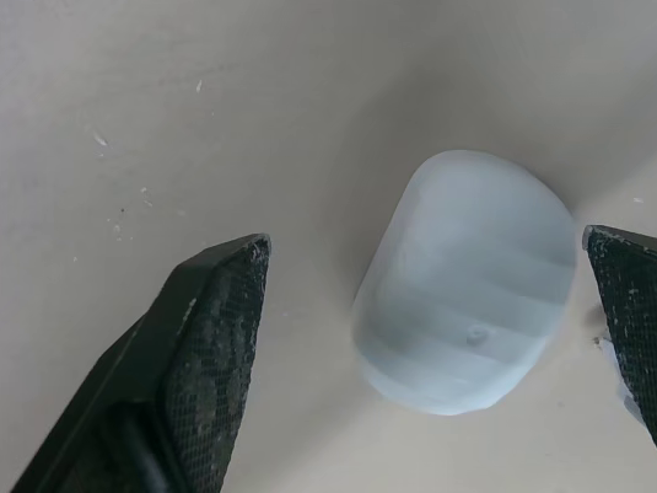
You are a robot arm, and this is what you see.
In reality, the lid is 4 centimeters wide.
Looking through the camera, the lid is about 9 centimeters away.
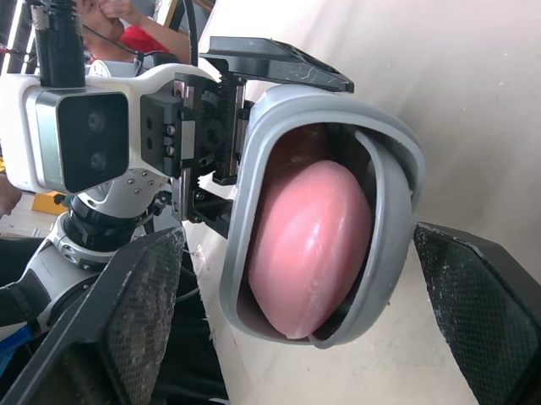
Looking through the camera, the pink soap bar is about 7 centimeters away.
